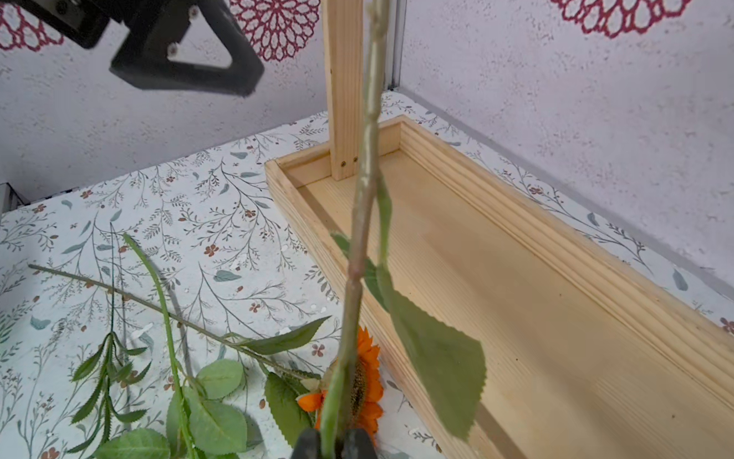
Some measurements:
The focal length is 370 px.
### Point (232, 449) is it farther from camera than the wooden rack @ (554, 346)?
No.

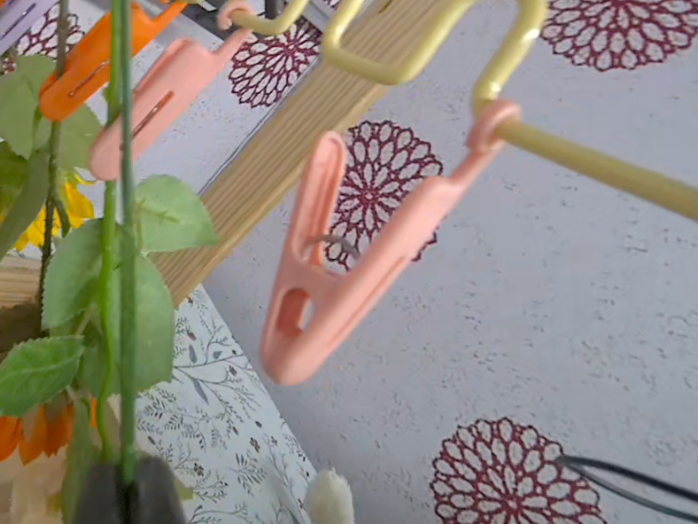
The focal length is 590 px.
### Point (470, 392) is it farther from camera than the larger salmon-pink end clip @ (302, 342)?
Yes.

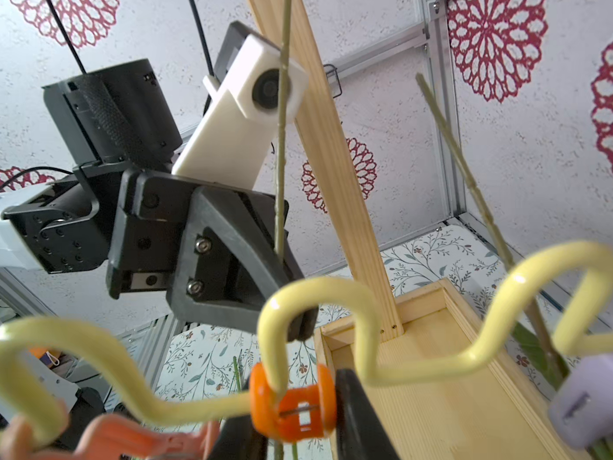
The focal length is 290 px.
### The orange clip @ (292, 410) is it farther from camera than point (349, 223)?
No.

